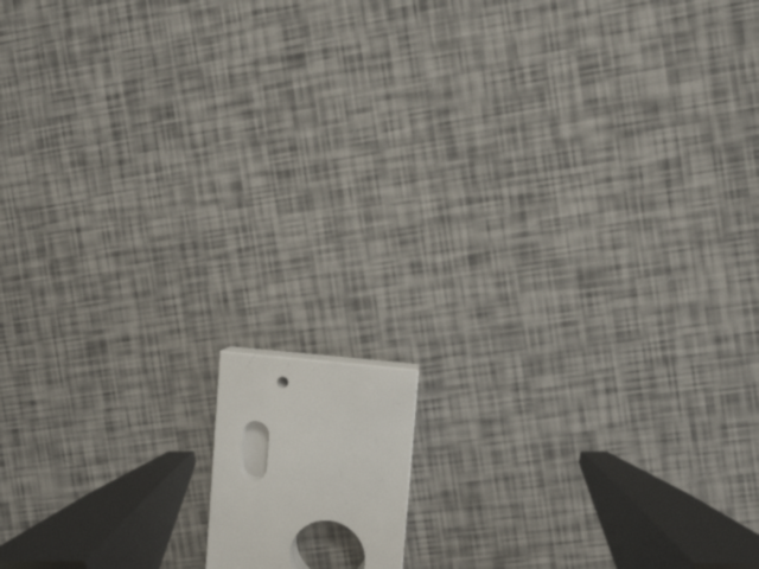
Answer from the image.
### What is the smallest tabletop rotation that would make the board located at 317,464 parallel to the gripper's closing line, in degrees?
85 deg

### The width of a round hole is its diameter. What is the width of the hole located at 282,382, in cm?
0.4 centimeters

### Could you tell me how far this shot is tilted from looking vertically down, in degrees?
5 deg

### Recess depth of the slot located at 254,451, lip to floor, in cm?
0.4 centimeters

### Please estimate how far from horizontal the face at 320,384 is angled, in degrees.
0 deg

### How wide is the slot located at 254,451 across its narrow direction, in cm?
1.0 centimeters

